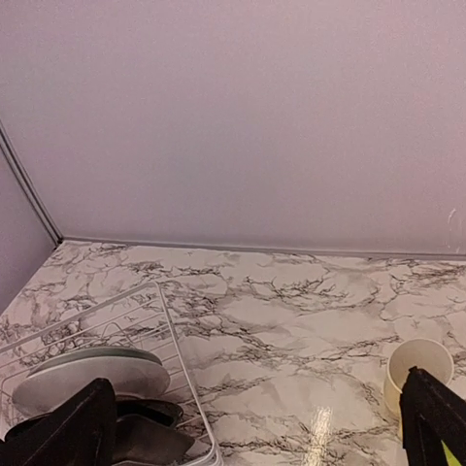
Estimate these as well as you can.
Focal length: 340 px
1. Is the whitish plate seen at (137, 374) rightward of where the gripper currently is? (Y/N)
N
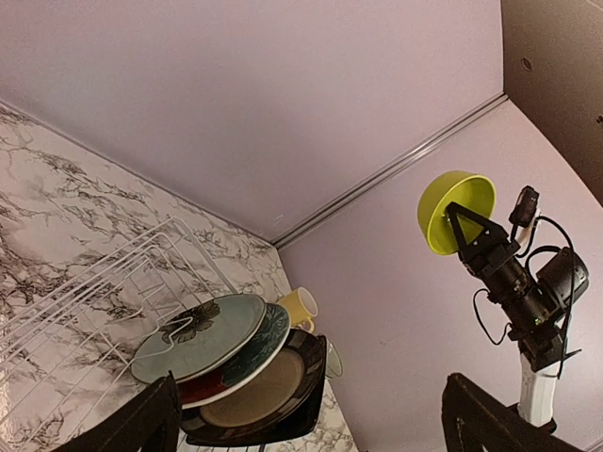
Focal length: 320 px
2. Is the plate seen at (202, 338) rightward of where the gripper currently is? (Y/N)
N
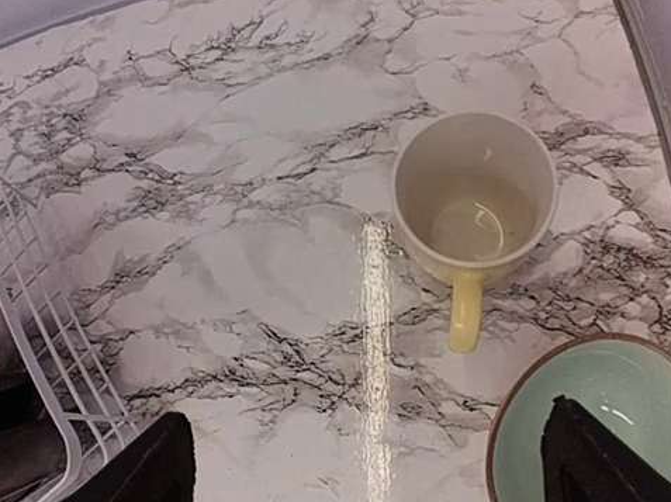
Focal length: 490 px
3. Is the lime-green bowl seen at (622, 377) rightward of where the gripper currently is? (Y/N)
Y
